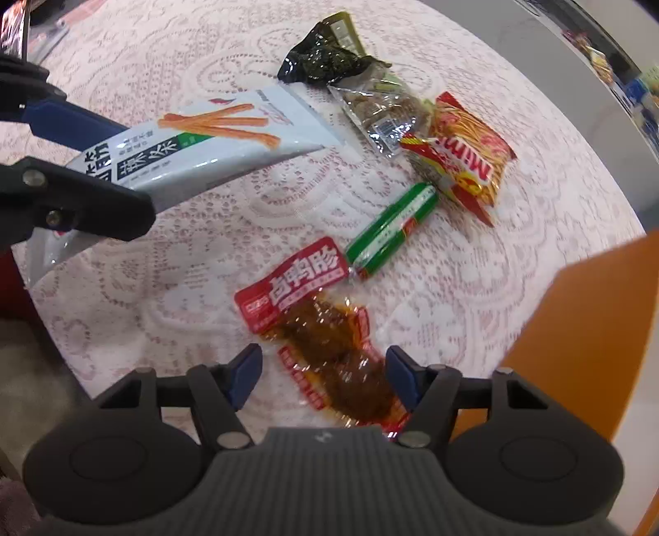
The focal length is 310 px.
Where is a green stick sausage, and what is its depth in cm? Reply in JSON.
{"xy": [391, 230], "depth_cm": 17.8}
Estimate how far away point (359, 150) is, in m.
0.215
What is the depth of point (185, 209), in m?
0.186
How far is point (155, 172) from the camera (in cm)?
9.6
